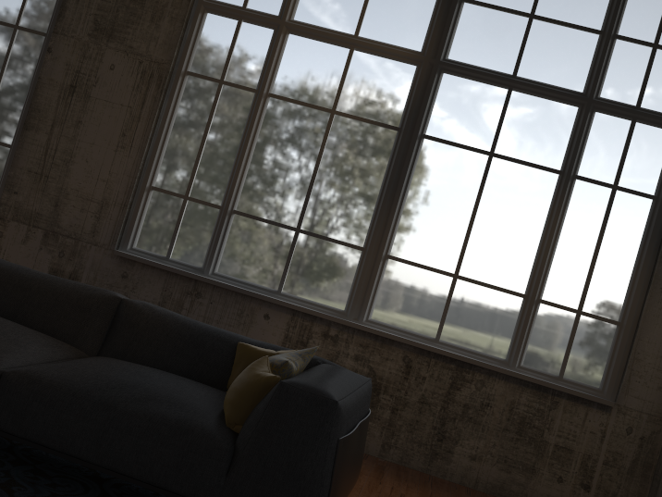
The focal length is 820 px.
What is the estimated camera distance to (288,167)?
22.6ft

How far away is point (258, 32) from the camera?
7020 millimetres

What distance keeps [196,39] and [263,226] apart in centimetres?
173

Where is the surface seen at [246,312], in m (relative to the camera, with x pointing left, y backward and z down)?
(0.70, -6.78, 0.53)

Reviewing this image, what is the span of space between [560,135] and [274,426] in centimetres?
428

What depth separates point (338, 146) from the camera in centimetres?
685

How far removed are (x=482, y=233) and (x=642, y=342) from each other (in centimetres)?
149

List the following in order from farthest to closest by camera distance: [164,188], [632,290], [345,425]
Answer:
[164,188]
[632,290]
[345,425]

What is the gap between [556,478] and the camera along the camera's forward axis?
6352mm

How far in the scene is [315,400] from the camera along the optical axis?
3241 mm

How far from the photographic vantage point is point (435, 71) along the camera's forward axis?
6.75 meters

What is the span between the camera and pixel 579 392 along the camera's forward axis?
6.30 meters

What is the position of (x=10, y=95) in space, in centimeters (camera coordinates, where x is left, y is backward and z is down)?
(284, -728, -135)

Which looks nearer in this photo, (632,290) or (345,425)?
(345,425)

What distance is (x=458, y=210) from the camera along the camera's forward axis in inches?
263

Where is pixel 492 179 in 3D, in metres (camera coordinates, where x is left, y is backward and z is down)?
(-1.31, -6.66, -0.56)

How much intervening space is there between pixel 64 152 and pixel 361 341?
3041 mm

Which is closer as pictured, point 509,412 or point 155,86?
point 509,412

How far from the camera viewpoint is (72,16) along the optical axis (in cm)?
718

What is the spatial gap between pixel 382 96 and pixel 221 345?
10.8 feet

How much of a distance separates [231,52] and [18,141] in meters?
2.02

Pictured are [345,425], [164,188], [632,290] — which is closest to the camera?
[345,425]

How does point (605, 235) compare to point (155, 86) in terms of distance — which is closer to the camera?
point (605, 235)
